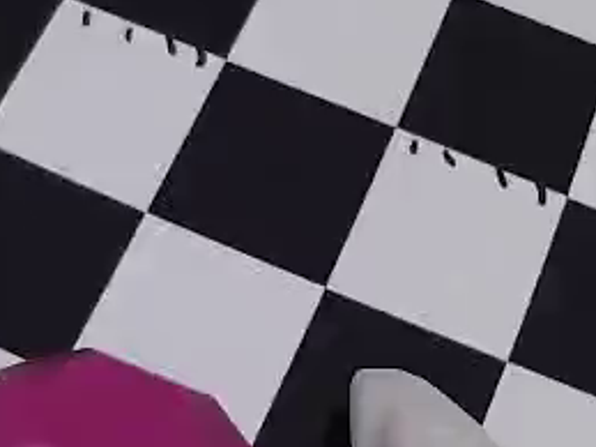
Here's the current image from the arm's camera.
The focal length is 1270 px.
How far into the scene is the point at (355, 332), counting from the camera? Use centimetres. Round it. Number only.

13

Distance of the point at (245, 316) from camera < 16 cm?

yes

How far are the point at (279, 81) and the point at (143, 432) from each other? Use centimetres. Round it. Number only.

6

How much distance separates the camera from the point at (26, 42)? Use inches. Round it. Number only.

5

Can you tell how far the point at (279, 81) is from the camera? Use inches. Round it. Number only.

5

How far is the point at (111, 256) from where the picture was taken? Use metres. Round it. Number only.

0.13

